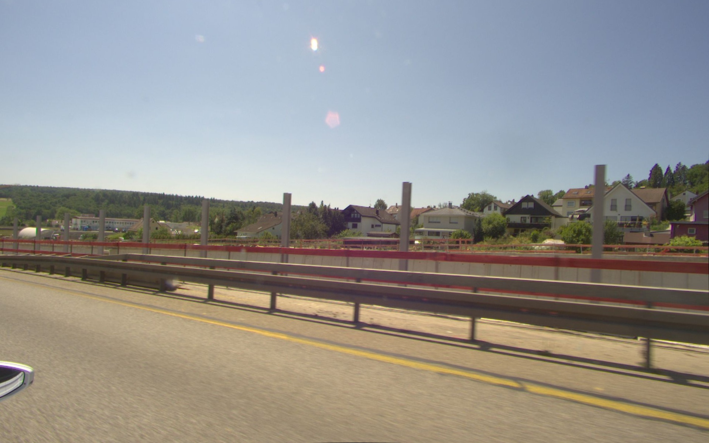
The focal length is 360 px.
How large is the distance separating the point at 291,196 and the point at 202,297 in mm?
6225

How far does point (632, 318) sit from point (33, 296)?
102ft

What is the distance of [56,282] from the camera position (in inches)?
414

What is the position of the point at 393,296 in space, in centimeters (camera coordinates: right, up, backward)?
(367, -620, -3421)

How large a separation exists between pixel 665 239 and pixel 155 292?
174ft

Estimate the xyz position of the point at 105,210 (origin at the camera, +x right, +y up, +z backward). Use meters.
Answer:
(-15.16, 1.00, -22.07)

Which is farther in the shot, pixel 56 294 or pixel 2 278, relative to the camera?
pixel 2 278

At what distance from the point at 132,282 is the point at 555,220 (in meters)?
80.9

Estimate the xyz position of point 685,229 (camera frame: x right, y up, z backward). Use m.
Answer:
(46.06, -0.20, -50.51)

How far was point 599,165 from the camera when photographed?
863 centimetres

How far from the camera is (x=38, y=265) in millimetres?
14105

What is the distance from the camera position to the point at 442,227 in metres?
78.4

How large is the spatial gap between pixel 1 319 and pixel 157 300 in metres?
2.48

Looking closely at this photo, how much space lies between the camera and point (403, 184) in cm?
1111

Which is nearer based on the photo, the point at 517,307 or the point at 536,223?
the point at 517,307

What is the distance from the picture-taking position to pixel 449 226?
77.3 metres

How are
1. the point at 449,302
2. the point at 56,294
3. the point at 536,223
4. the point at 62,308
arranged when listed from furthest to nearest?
the point at 536,223 → the point at 449,302 → the point at 56,294 → the point at 62,308

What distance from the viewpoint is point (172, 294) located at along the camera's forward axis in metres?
8.75

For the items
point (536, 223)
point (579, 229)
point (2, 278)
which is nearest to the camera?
point (2, 278)

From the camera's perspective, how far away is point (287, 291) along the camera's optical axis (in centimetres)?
668

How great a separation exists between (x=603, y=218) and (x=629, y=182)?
256 feet

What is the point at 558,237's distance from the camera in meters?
54.2

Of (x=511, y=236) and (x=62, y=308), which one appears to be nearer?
(x=62, y=308)
